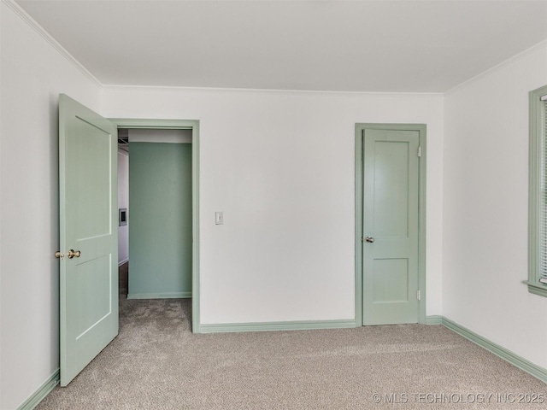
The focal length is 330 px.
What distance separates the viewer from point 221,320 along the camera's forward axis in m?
3.25

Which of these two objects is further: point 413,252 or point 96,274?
point 413,252

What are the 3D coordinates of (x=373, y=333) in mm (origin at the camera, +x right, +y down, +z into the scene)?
(963, 1244, 3188)

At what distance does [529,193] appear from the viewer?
7.97 ft

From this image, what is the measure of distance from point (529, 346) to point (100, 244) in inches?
134

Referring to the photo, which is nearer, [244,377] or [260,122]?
[244,377]

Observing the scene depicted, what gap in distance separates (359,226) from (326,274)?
0.59 m

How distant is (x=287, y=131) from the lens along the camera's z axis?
328cm

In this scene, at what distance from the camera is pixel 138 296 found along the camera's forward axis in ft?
14.7

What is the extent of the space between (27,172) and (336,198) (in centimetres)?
251

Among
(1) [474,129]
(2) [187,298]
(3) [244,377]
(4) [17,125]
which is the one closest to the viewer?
(4) [17,125]

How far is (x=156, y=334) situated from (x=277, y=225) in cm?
157

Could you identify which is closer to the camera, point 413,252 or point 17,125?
point 17,125

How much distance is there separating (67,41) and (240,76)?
4.27 ft

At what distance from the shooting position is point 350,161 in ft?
10.9

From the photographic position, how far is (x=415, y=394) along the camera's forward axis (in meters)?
2.19

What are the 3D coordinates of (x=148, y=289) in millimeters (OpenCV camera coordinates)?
(-1716, 1165, 4516)

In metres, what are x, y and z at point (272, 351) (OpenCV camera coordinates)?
(-0.01, 1.25, 2.81)

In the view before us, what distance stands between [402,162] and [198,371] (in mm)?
2692

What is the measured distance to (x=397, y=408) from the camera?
204 centimetres

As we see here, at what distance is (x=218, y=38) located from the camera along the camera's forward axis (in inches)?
88.2

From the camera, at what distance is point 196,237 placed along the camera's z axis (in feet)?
10.6

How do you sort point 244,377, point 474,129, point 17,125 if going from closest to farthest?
point 17,125
point 244,377
point 474,129
